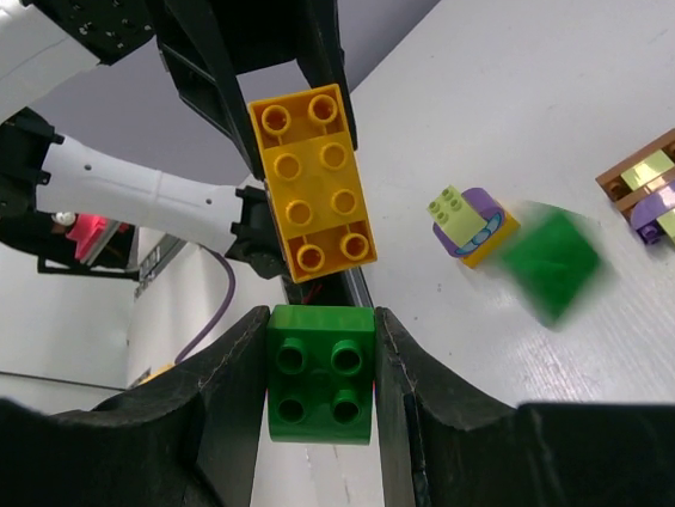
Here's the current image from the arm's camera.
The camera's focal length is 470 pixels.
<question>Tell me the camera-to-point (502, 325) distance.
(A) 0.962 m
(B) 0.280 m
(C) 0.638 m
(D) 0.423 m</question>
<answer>D</answer>
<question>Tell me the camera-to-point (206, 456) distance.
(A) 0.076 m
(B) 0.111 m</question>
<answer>A</answer>
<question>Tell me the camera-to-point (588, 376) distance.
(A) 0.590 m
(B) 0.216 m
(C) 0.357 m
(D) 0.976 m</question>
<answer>C</answer>
